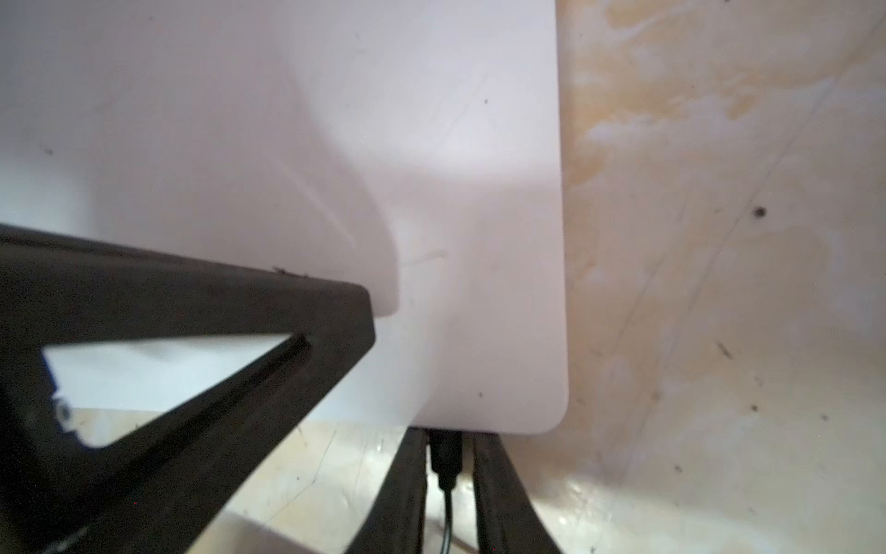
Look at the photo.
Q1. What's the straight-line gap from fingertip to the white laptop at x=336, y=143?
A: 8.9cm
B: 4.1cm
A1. A

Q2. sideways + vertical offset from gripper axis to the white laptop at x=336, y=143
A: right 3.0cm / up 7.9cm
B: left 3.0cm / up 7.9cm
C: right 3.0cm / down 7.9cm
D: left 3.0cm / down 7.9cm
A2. B

